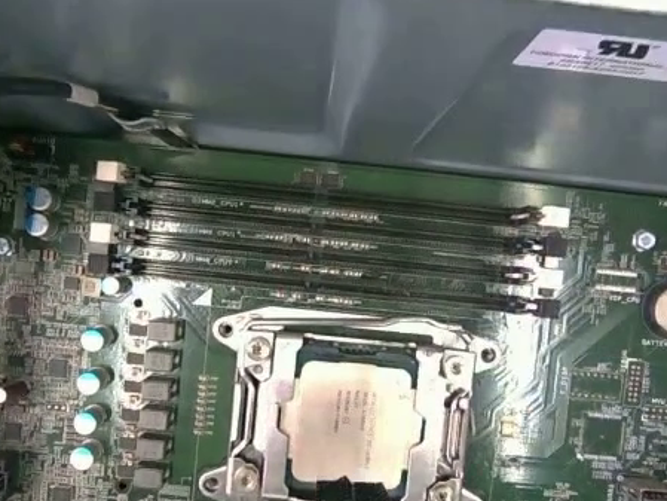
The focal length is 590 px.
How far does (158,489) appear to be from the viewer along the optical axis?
0.208 metres

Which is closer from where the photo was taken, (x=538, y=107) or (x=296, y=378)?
(x=538, y=107)

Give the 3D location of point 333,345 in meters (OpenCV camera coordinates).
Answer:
(0.000, 0.034, 0.208)

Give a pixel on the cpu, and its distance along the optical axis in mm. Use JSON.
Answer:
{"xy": [352, 421], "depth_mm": 204}

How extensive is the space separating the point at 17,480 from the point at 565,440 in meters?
0.202

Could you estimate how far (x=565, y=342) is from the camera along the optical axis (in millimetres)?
216

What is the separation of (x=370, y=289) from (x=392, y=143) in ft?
0.184

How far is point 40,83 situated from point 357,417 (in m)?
0.142

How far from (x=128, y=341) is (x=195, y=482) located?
57mm

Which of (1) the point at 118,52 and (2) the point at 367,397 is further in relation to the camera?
(2) the point at 367,397

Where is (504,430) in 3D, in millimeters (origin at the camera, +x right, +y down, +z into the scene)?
(63, 66, 214)

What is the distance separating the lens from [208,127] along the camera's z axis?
183 mm

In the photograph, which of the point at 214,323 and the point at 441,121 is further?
the point at 214,323

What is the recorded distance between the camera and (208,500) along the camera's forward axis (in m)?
0.209

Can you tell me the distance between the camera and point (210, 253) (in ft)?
0.689

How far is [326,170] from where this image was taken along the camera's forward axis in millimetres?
213

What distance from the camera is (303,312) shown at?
0.691 ft

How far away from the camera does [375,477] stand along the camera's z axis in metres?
0.203
